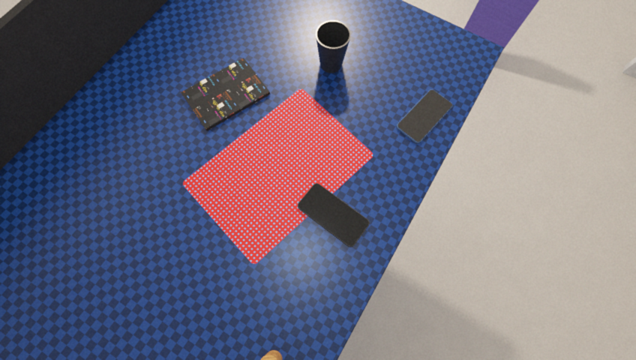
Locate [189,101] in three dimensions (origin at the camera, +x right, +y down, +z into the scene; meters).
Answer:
(-0.314, -0.191, 0.889)

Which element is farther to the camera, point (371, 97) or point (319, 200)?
point (371, 97)

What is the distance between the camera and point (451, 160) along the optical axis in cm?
188.0

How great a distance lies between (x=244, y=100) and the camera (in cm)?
89.2

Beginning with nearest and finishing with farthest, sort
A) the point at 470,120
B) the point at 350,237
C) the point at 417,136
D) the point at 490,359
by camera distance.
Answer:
the point at 350,237 < the point at 417,136 < the point at 490,359 < the point at 470,120

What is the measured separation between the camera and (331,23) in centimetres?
86.4

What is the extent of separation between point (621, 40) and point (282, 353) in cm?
263.5

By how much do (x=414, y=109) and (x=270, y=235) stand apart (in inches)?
18.16

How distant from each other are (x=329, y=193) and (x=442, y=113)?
1.138 ft

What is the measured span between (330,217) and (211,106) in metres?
0.395

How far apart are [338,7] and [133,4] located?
532 mm

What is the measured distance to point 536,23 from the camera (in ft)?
7.192

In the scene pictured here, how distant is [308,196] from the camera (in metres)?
0.813

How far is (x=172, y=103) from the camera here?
0.900 metres

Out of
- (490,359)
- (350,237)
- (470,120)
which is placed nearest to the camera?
(350,237)

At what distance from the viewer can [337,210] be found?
803mm

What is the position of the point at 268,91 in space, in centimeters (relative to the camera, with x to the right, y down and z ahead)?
(-12.4, -22.0, 90.2)

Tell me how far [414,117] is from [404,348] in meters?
1.127

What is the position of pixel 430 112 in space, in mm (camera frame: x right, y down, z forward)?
(275, -166, 892)

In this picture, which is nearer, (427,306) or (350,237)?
(350,237)

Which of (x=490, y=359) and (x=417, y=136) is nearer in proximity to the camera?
(x=417, y=136)

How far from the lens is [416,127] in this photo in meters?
0.877

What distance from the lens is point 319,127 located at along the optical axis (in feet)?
2.893
